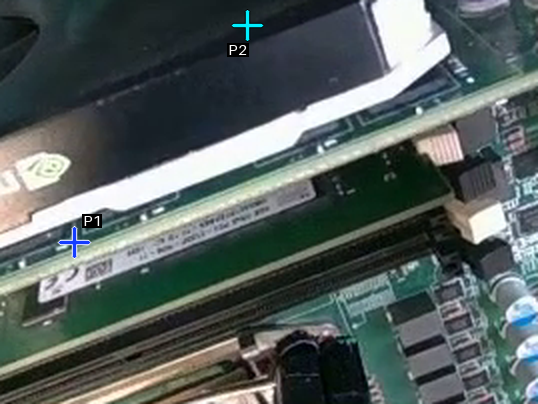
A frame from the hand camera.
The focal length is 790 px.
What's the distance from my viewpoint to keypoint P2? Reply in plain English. The camera's distance to keypoint P2 comes out to 7.1 centimeters.
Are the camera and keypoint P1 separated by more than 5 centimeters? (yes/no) Yes
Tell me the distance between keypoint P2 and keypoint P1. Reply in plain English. Between keypoint P2 and keypoint P1, the distance is 2.7 centimeters.
